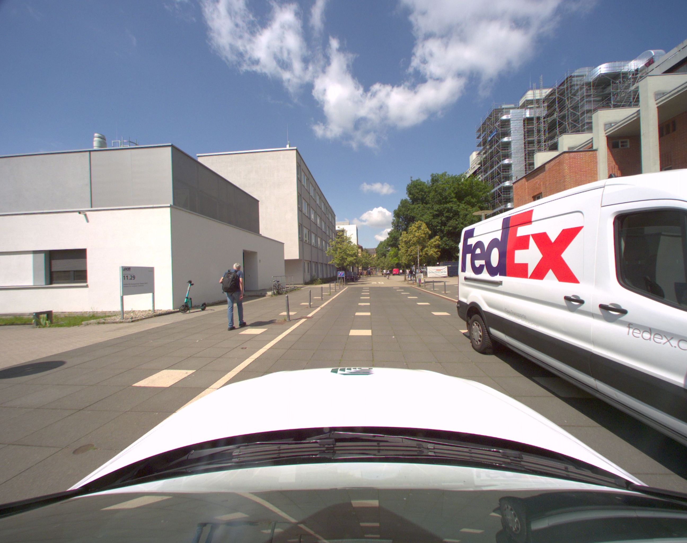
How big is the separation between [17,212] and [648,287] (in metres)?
23.3

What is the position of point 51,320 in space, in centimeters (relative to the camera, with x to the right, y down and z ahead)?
(-1016, 170, 879)

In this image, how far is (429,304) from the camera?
1190cm

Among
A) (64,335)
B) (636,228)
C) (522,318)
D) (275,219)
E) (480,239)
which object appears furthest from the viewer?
(275,219)

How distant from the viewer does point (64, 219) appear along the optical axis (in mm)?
11182

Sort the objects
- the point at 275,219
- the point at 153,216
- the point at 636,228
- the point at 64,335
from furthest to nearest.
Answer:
the point at 275,219 → the point at 153,216 → the point at 64,335 → the point at 636,228

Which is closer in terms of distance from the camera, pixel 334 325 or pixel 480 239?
pixel 480 239

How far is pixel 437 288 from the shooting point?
22.1 metres

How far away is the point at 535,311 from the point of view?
3.19m

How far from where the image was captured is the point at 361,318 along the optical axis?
28.2ft

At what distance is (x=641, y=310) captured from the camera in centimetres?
201

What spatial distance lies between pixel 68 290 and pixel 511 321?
640 inches

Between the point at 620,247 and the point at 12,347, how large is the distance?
36.1 ft

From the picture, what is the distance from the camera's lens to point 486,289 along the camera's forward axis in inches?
175

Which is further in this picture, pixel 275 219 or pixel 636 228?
pixel 275 219

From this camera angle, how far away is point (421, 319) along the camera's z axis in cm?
807

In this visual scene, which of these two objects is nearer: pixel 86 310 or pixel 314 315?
pixel 314 315

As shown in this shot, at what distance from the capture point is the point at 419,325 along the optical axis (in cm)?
720

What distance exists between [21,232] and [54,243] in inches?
64.3

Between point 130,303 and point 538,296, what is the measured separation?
14056 millimetres

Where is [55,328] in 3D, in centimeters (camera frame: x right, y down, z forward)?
(-947, 187, 831)

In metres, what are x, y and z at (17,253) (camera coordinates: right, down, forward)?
(-14.60, -0.71, 11.36)

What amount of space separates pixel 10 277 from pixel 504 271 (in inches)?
745
